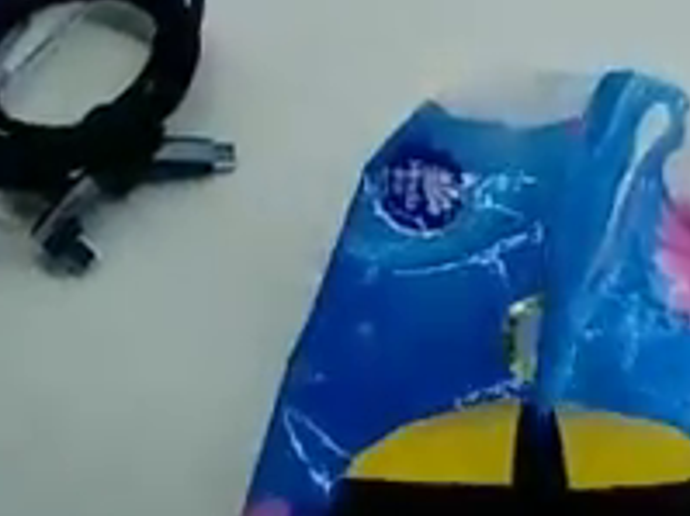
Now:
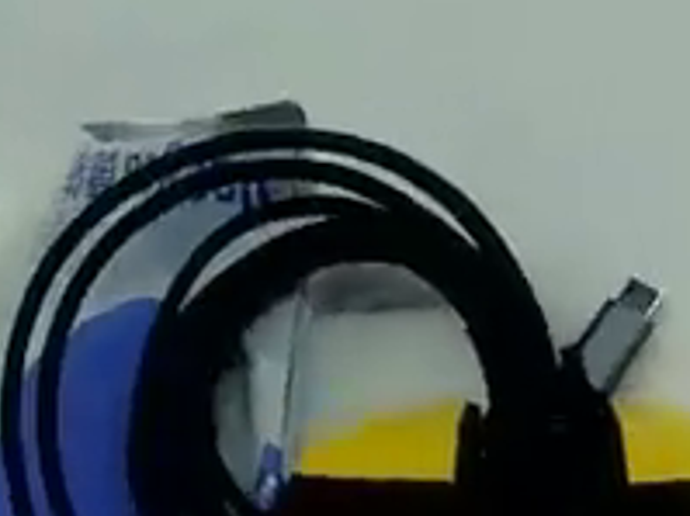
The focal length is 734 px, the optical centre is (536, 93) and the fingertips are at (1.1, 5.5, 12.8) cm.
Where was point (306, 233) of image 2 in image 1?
out of view
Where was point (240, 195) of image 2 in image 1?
out of view
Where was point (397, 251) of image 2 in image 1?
[154, 4]
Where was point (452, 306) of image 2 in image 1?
[152, 46]
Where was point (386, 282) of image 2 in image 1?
[139, 22]
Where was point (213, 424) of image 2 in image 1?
out of view
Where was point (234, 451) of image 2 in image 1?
out of view
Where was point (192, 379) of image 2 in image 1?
out of view
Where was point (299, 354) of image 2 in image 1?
[59, 36]
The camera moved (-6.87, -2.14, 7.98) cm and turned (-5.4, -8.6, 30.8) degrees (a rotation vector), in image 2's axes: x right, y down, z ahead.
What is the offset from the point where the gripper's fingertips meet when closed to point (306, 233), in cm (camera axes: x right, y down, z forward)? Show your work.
Same point in image 1: out of view, so can't triangulate
Estimated depth ≈ 15.7 cm
Right of the camera ≈ -5.2 cm
Down from the camera ≈ 3.2 cm
From the fingertips = (right, down, depth) − fingertips = (-5.2, 3.2, 15.7) − (1.1, 5.5, 12.8) = (-6.3, -2.3, 2.9) cm
Between the fingers? no
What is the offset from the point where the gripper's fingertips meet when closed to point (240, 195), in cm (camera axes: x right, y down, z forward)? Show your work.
Same point in image 1: out of view, so can't triangulate
Estimated depth ≈ 17.3 cm
Right of the camera ≈ -7.5 cm
Down from the camera ≈ 2.6 cm
From the fingertips = (right, down, depth) − fingertips = (-7.5, 2.6, 17.3) − (1.1, 5.5, 12.8) = (-8.6, -2.9, 4.5) cm
Between the fingers? no
